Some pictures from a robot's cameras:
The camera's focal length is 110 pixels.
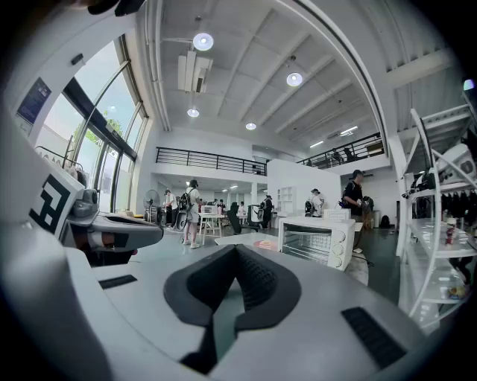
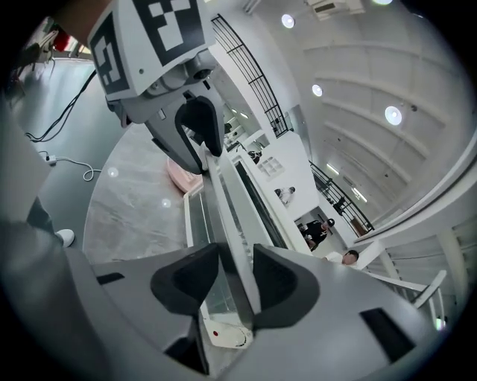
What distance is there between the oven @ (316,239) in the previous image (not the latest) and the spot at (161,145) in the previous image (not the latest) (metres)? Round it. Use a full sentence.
The distance separating the oven @ (316,239) in the previous image (not the latest) and the spot at (161,145) in the previous image (not the latest) is roughly 5.9 m.

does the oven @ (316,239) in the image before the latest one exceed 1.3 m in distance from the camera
No.

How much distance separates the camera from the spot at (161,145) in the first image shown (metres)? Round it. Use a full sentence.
The image puts the spot at (161,145) in the first image shown at a depth of 4.3 m.

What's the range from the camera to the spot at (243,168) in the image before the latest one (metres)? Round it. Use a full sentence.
Looking through the camera, the spot at (243,168) in the image before the latest one is about 5.7 m away.

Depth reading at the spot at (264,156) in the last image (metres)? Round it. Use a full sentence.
The range from the camera to the spot at (264,156) in the last image is 4.8 m.

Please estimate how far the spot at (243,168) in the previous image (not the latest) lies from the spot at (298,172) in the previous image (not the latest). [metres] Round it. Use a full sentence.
Measured in 3D, the distance from the spot at (243,168) in the previous image (not the latest) to the spot at (298,172) in the previous image (not the latest) is 2.7 m.

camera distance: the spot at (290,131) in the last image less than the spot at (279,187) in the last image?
No.

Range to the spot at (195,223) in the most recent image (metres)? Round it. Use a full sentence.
Seen from the camera, the spot at (195,223) in the most recent image lies at a depth of 0.3 m.

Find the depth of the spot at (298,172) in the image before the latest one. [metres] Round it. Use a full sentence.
The spot at (298,172) in the image before the latest one appears at a camera distance of 4.3 m.

